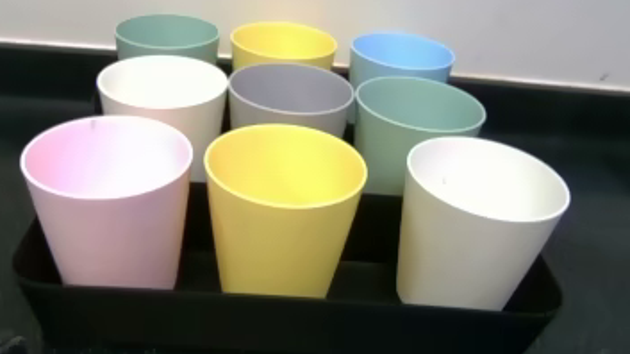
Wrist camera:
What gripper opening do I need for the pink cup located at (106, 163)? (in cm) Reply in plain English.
The true width of the pink cup located at (106, 163) is 6.8cm.
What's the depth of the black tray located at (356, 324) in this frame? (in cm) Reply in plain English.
The black tray located at (356, 324) is at a depth of 27.8cm.
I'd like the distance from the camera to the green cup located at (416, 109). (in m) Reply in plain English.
The distance between the lens and the green cup located at (416, 109) is 0.406m.
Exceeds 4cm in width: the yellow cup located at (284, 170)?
Yes.
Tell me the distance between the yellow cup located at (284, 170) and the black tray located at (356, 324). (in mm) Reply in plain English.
The direct distance between the yellow cup located at (284, 170) and the black tray located at (356, 324) works out to 95mm.
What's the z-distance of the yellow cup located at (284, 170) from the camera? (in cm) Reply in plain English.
The depth of the yellow cup located at (284, 170) is 32.4cm.
